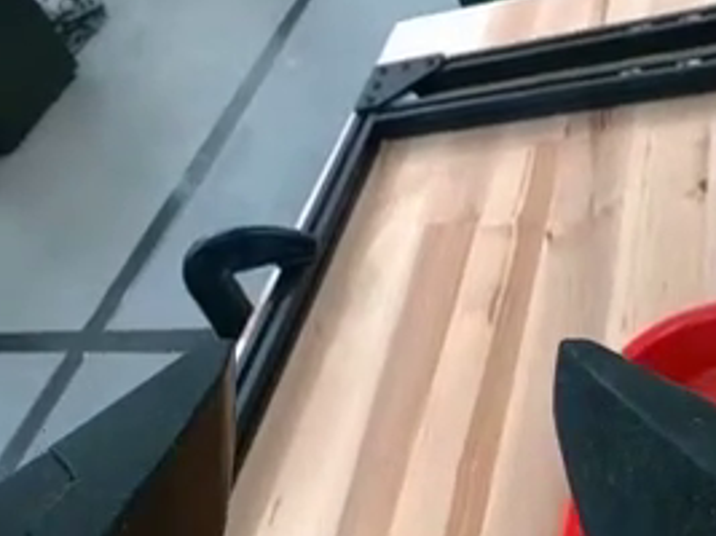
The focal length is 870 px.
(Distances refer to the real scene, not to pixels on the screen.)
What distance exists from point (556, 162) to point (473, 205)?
6.0 cm

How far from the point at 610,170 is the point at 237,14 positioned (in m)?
3.132

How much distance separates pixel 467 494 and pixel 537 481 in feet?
0.108

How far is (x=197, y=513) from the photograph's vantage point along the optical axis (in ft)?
0.276

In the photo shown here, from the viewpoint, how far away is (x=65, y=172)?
3.022 metres

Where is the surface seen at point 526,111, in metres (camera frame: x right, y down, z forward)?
(0.117, -0.110, 0.608)

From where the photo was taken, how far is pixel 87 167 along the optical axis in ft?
9.786

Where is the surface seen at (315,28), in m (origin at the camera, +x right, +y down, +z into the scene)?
(-0.157, -0.863, 3.090)

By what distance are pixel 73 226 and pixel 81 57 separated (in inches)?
55.72

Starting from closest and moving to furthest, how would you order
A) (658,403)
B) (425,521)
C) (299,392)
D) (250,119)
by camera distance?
(658,403)
(425,521)
(299,392)
(250,119)

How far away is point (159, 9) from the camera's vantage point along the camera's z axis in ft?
12.632

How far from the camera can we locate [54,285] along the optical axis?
2.501 meters

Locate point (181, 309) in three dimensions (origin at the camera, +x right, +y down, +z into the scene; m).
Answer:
(-0.447, 0.103, 2.178)

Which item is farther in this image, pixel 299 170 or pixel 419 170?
pixel 299 170

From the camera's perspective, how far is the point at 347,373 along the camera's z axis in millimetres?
499

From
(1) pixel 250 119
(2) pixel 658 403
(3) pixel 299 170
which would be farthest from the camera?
(1) pixel 250 119

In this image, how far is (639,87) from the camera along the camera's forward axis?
0.570 m

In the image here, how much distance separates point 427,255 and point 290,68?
2.496 metres

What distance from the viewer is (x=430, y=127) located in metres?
0.641

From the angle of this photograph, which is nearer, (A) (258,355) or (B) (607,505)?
(B) (607,505)

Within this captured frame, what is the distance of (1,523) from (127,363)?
212.1 cm

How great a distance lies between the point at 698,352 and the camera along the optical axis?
1.329 ft
